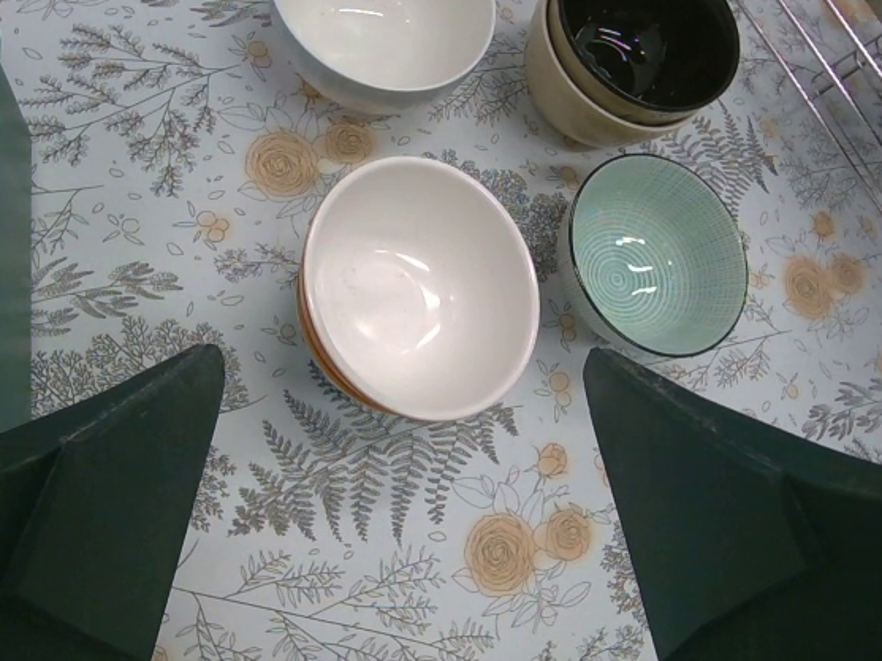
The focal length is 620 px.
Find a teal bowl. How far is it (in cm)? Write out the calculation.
Pixel: (651, 249)
Opposite edges: (653, 156), (653, 352)
Apparent size = 352 - 156 = 196 px
Actual size: about 10.8 cm
Distance = focal length * actual size / apparent size = 620 * 10.8 / 196 = 34.2 cm
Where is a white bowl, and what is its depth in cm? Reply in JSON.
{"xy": [415, 263], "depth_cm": 31.8}
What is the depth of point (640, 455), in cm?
11.5
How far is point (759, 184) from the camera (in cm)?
43.9
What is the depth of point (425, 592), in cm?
30.5
